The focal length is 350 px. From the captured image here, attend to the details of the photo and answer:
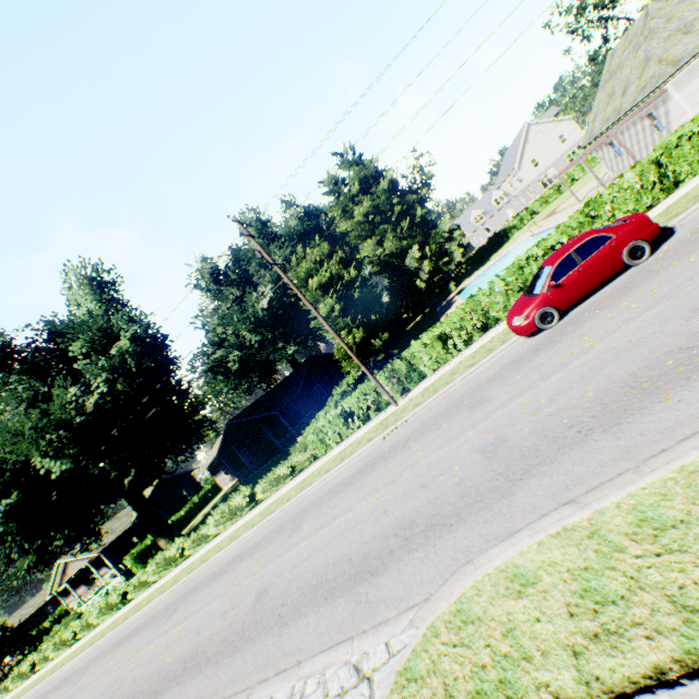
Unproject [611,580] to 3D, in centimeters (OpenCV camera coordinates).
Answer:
(285, 251, 380)

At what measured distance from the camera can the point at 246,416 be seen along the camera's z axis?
33.6 m

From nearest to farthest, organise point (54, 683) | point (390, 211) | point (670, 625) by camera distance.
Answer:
point (670, 625) < point (54, 683) < point (390, 211)

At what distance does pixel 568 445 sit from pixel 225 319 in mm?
48703

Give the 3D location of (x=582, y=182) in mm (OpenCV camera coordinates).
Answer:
(28668, -20477, 42969)

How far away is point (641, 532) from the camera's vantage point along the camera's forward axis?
3992mm

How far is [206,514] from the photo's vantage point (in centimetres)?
3691

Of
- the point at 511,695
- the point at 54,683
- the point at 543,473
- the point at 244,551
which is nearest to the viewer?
the point at 511,695

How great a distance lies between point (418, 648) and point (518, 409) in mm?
5554

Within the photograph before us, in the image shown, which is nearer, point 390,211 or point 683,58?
point 683,58

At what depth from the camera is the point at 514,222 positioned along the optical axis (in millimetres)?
51812

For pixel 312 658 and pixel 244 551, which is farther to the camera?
pixel 244 551

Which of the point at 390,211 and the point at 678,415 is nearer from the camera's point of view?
the point at 678,415

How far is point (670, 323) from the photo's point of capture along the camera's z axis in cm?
701

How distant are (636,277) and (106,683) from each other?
23719 millimetres

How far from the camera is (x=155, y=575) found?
2417 cm

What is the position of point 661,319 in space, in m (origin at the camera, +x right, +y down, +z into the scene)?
(6.56, -0.63, 7.35)

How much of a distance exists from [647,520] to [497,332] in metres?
11.6

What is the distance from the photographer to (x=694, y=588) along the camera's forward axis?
10.7 feet

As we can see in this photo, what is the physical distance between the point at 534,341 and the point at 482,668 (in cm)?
955

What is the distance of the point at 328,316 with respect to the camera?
95.1ft

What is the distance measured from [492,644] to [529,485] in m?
2.67

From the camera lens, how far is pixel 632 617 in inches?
134
